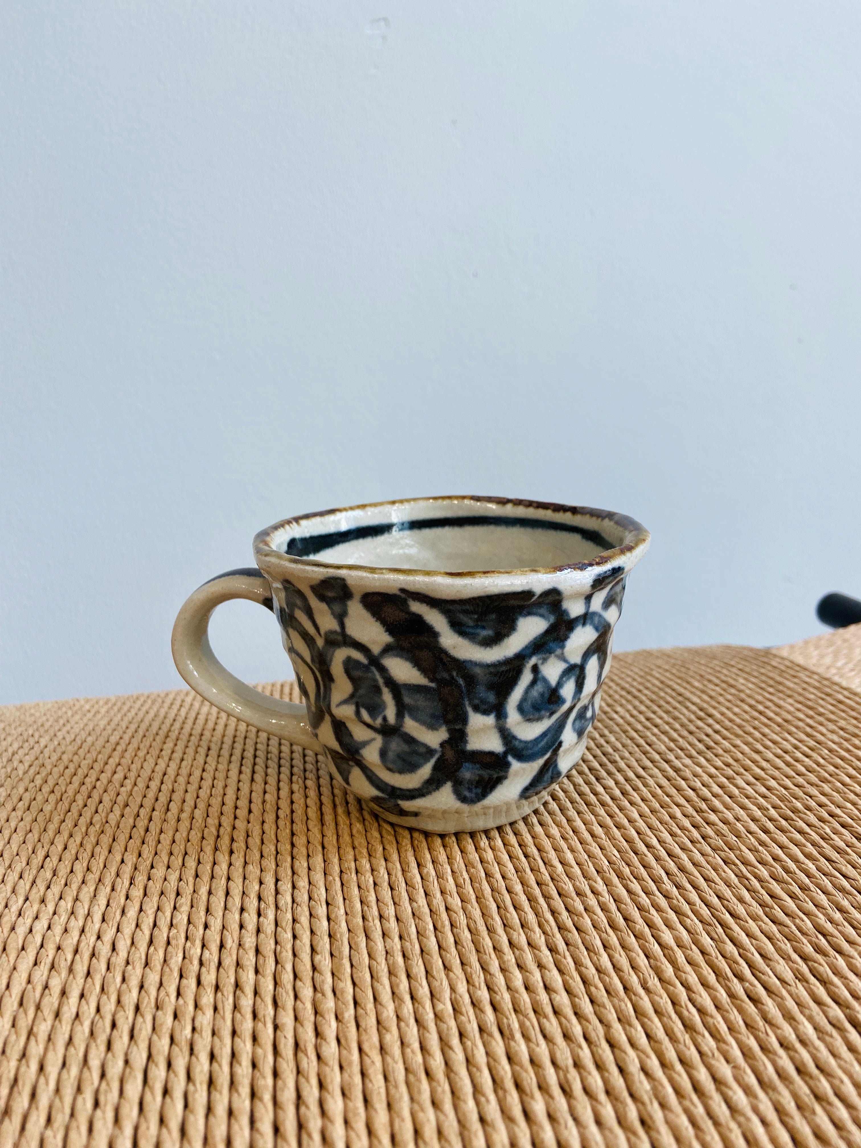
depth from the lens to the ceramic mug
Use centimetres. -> about 22.3 centimeters
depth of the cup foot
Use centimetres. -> about 25.0 centimeters
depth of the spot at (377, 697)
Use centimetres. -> about 23.2 centimeters
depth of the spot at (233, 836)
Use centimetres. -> about 26.1 centimeters
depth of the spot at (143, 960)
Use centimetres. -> about 21.6 centimeters
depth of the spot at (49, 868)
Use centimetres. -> about 24.8 centimeters
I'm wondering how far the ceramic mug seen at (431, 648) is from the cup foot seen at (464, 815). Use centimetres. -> about 5.1 centimeters
